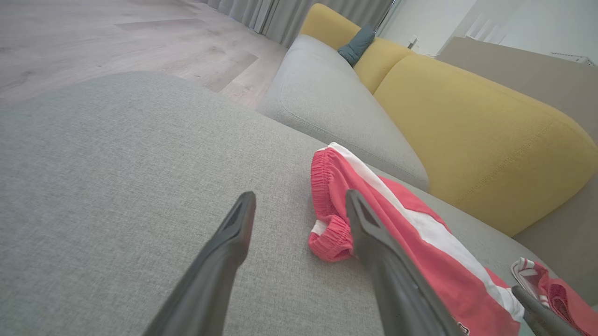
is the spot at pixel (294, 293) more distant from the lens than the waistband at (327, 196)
No
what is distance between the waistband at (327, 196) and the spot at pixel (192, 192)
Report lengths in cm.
12.3
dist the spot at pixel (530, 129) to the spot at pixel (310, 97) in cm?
58.0
